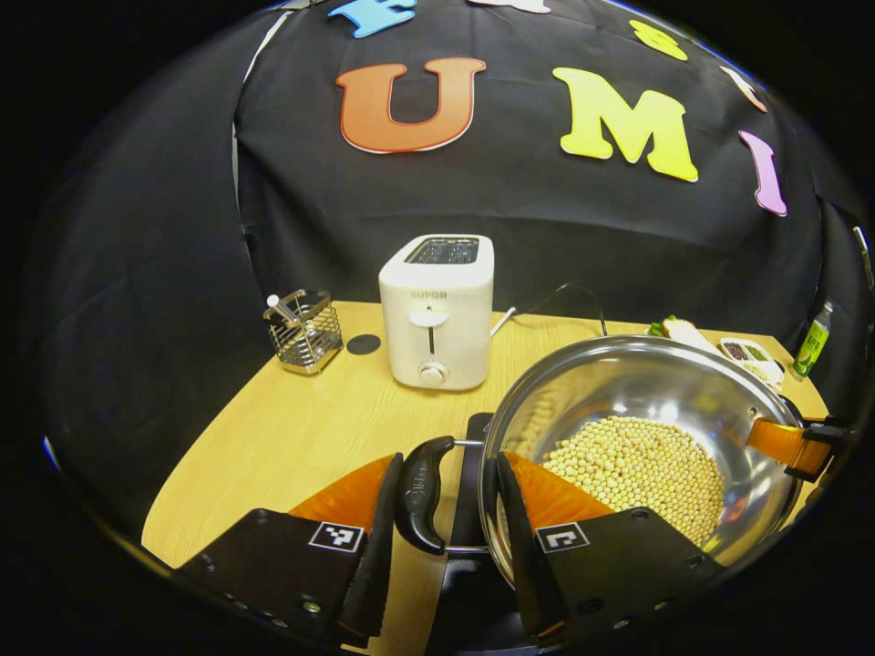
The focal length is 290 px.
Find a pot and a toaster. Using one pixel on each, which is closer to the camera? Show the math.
Pot: pixel (645, 376), depth ≈ 20.7 cm
Toaster: pixel (438, 271), depth ≈ 27.0 cm
Compare the depths: 20.7 < 27.0
Closer to the camera: pot
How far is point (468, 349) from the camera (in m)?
0.301
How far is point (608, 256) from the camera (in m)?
0.545
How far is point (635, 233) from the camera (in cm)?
51.1
